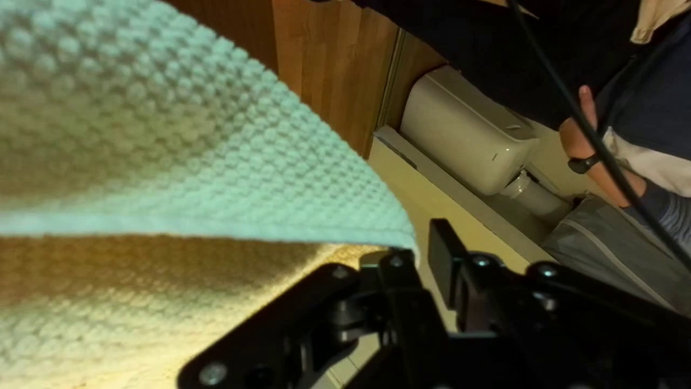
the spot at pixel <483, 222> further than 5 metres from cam no
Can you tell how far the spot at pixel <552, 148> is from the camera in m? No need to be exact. 2.0 metres
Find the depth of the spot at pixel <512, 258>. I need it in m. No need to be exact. 1.9 metres
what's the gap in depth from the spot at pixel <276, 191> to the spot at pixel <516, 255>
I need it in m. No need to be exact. 1.7 metres
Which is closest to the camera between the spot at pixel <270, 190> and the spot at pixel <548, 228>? the spot at pixel <270, 190>
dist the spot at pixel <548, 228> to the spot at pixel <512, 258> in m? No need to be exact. 0.3 metres
